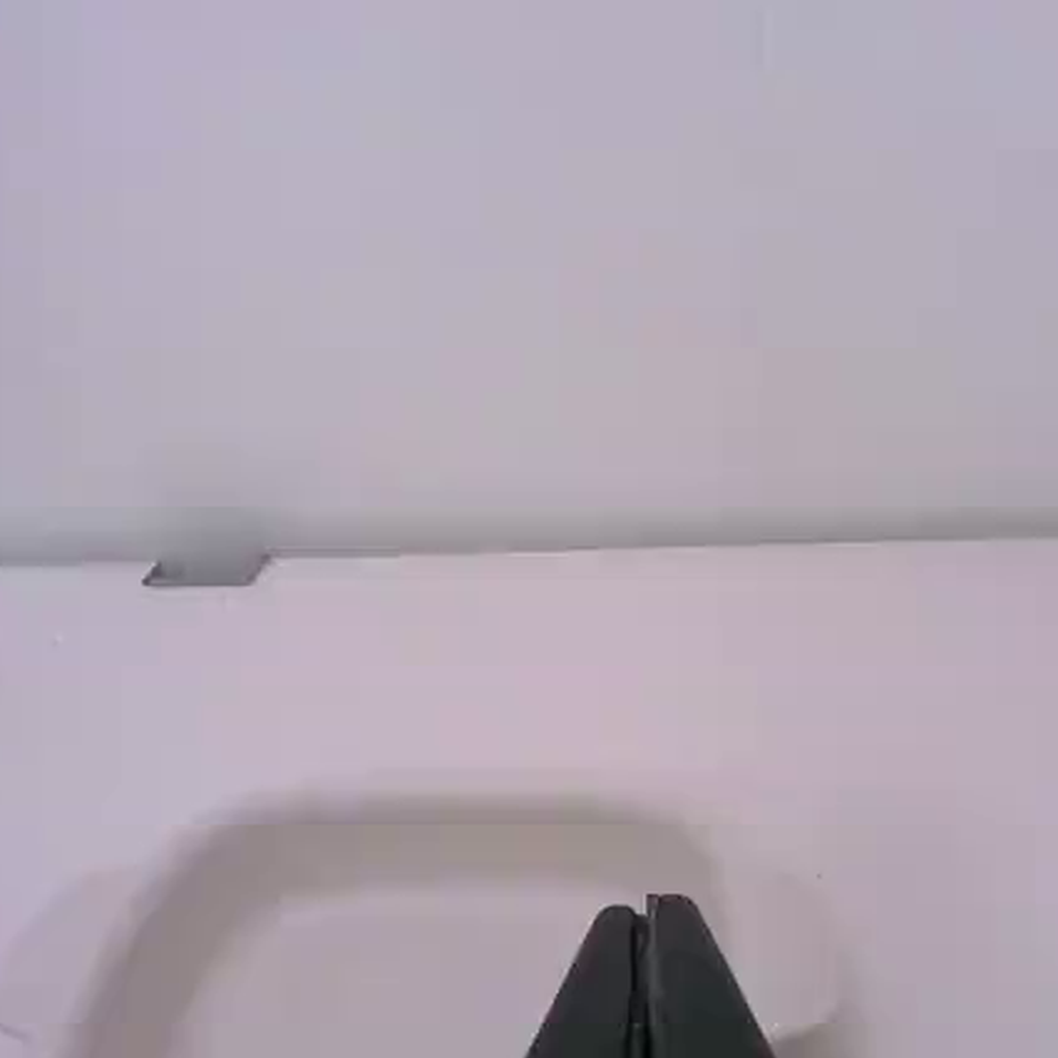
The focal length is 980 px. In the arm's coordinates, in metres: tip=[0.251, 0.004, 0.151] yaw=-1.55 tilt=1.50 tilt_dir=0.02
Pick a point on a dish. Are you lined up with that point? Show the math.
Dish: at (90, 984)
Spot straight below the gripper: below the picture
Error right in the picture ≈ -0.160 m
Error up in the picture ≈ 0.116 m
Picture right, in the arm's axes = (cos(yaw), sin(yaw)) = (cos(-1.55), sin(-1.55)) = (0.021, -1.000)
Picture up, in the arm's axes = (-sin(yaw), cos(yaw)) = (1.000, 0.021)
Move = error right × picture right + error up × picture up = -0.160 × (0.021, -1.000) + 0.116 × (1.000, 0.021) = (0.113, 0.162) m
Goal = tip + move = (0.251, 0.004) + (0.113, 0.162) = (0.364, 0.166) m
Length of the move = √(0.113² + 0.162²) = 0.198 m
Lined up (within 0.02 m)? 0.198 ≥ 0.02, so no
